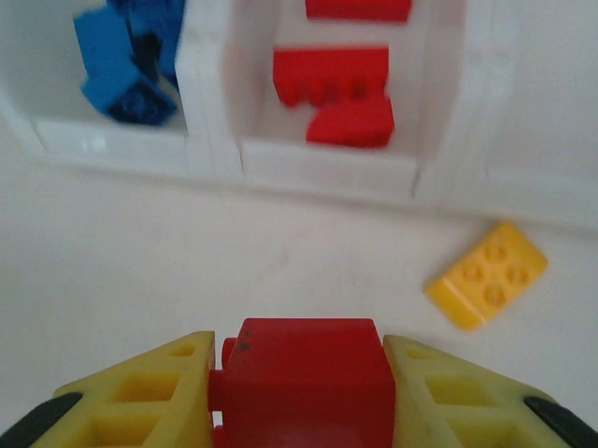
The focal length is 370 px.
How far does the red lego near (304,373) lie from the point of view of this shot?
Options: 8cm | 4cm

8cm

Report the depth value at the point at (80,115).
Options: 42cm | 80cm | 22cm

22cm

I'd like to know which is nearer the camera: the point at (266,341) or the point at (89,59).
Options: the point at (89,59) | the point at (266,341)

the point at (266,341)

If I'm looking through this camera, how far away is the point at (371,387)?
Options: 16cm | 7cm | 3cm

7cm

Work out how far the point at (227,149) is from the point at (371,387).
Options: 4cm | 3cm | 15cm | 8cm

15cm

